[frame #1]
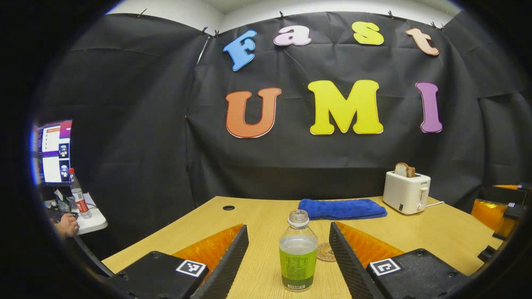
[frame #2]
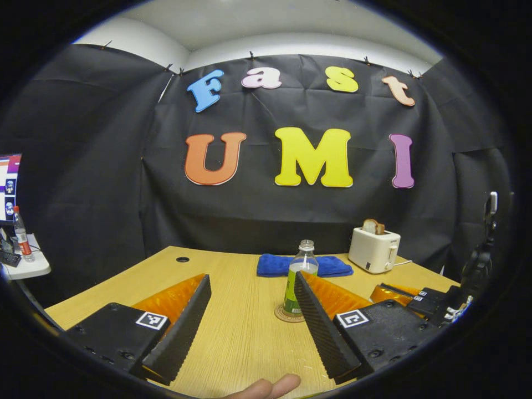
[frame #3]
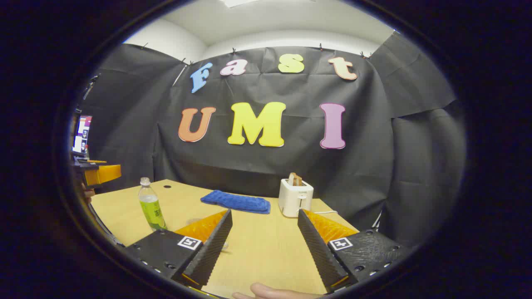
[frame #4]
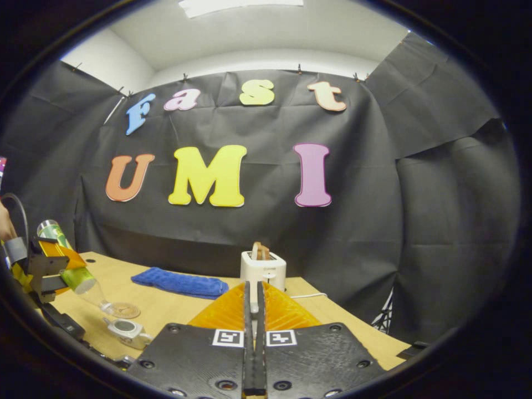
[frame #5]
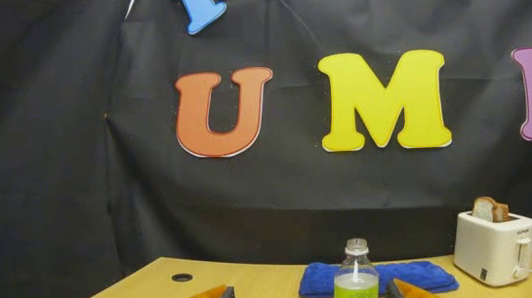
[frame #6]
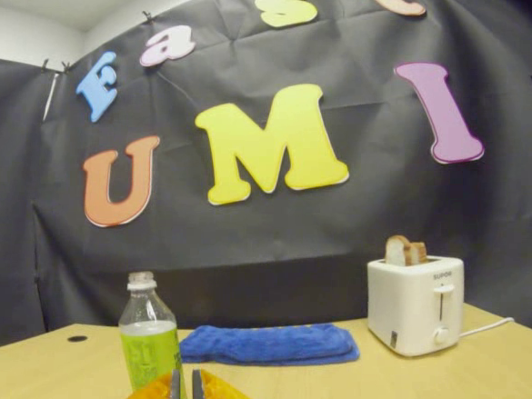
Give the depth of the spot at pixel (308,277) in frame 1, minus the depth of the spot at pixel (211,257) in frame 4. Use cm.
-50.3 centimetres.
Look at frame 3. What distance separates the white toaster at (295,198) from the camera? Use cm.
Approximately 51.3 centimetres.
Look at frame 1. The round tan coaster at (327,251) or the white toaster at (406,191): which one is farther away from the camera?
The white toaster.
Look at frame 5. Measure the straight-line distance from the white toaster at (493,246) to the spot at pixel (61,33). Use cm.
Approximately 125.9 centimetres.
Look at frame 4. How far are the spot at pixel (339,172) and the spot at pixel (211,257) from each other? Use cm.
Approximately 67.1 centimetres.
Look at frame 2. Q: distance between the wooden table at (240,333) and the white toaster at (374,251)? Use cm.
Approximately 46.9 centimetres.
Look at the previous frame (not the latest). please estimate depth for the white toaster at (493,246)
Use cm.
Approximately 43.8 centimetres.
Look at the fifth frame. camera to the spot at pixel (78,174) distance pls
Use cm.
Approximately 78.4 centimetres.
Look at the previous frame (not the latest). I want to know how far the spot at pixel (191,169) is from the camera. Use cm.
Approximately 82.7 centimetres.
